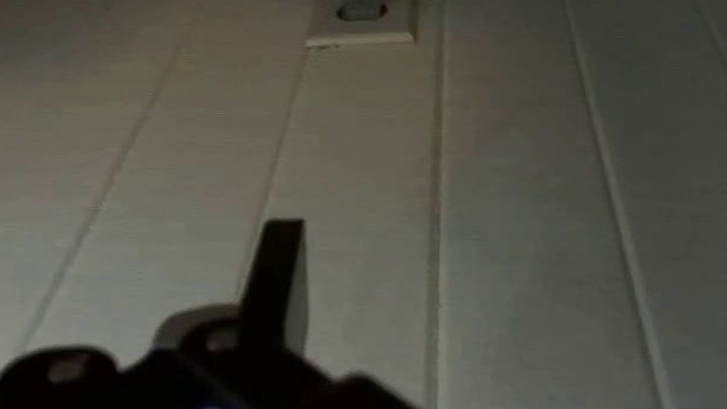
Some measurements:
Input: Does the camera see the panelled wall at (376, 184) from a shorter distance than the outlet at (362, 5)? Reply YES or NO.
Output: YES
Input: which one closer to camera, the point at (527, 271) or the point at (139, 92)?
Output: the point at (527, 271)
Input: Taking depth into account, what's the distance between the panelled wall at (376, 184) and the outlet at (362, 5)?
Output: 0.173 meters
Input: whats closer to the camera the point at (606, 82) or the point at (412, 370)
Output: the point at (412, 370)
